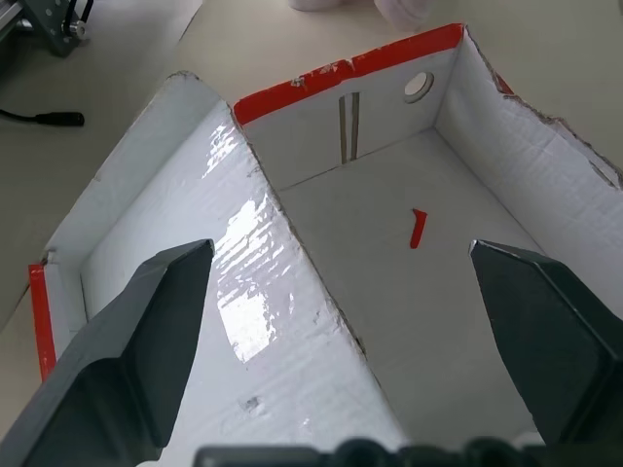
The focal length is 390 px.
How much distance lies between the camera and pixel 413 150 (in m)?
0.267

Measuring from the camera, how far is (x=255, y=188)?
6.24 inches

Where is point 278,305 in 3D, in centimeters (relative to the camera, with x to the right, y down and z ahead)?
(-1.1, 2.5, 14.0)

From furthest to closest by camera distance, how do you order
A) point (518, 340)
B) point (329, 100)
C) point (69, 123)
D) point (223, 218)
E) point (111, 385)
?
point (69, 123) > point (329, 100) > point (223, 218) > point (518, 340) > point (111, 385)

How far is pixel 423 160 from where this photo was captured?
0.860 ft

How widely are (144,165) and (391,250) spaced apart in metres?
0.145

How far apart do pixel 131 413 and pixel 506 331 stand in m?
0.079

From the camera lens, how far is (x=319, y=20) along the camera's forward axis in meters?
0.345

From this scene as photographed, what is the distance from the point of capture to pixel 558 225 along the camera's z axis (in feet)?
0.688

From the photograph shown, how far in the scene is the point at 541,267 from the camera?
0.249ft

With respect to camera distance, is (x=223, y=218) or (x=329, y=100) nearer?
(x=223, y=218)

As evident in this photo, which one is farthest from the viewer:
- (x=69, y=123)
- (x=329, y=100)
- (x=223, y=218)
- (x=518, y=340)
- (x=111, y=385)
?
(x=69, y=123)

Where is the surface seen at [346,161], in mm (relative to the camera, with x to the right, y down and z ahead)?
(24, -52, 262)

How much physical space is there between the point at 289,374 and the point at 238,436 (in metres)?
0.031

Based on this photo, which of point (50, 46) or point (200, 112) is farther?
point (50, 46)

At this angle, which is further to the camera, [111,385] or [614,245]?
[614,245]

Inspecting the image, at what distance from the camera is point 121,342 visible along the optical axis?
61mm

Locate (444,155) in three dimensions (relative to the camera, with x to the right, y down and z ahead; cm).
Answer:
(9.2, -5.6, 26.3)

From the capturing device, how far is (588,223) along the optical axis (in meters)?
0.191

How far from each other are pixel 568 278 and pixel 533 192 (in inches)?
6.39

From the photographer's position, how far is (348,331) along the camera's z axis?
4.91 inches

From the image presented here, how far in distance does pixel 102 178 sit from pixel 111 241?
3.9cm

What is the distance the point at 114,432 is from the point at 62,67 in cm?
36.6
